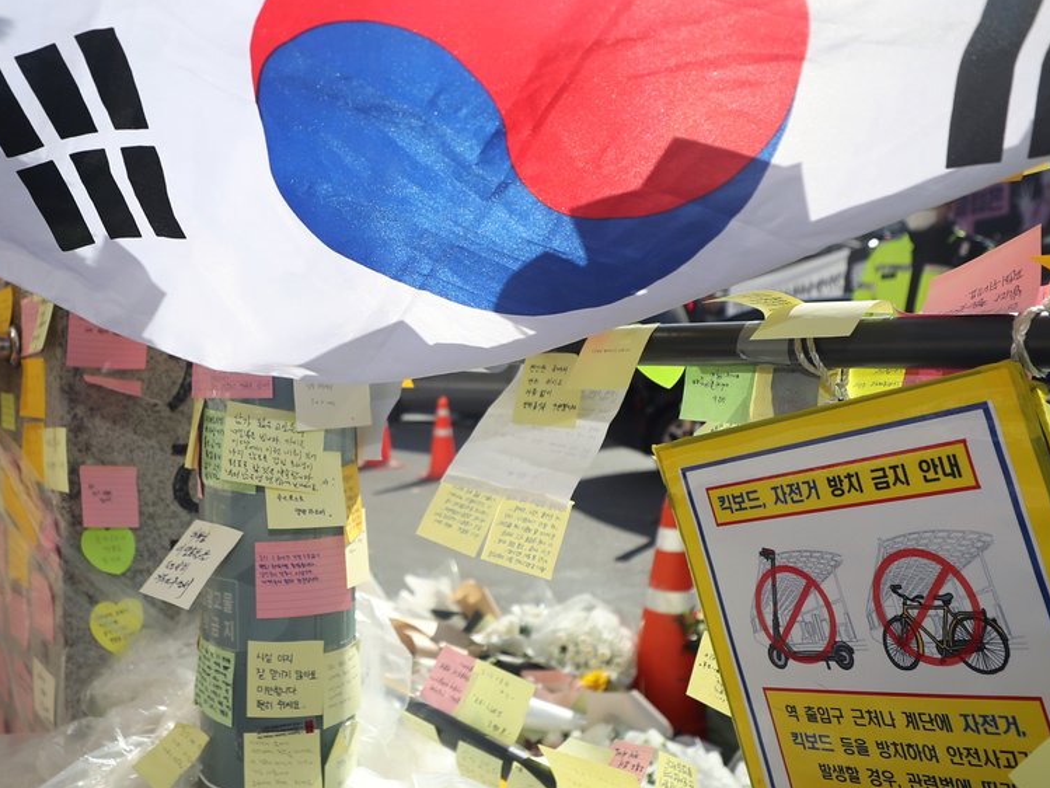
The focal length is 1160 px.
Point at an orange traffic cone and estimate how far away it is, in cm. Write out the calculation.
Position in the image: (667, 631)
Opposite edges: (666, 501), (672, 727)
Size in the image = √((672 − 666)² + (727 − 501)²) = 226 px
True size ≈ 66.7 cm
Depth = focal length × true size ÷ size in the image = 1160 × 66.7 ÷ 226 = 342.4 cm
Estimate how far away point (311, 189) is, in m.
1.11
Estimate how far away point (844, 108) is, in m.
0.91
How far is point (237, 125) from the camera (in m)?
1.12
